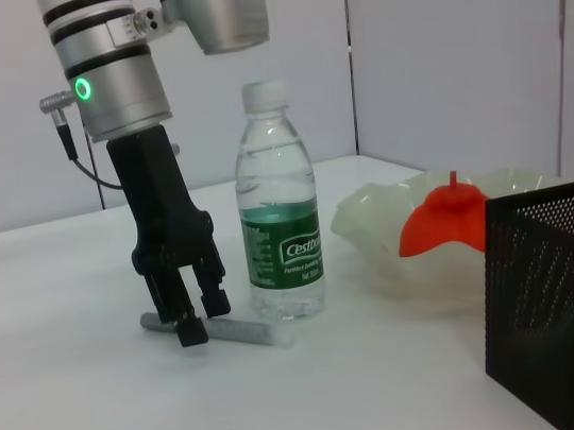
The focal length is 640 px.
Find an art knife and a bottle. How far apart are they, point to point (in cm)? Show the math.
Art knife: at (243, 330), depth ≈ 46.7 cm
Bottle: at (279, 207), depth ≈ 46.4 cm
Gap across the image ≈ 9.3 cm
Depth gap = 46.7 - 46.4 = 0.3 cm
Distance = √(gap across the image² + depth gap²) = √(9.3² + 0.3²) = 9.3 cm
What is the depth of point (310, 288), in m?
0.489
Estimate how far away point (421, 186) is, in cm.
60.8
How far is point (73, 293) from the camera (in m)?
0.610
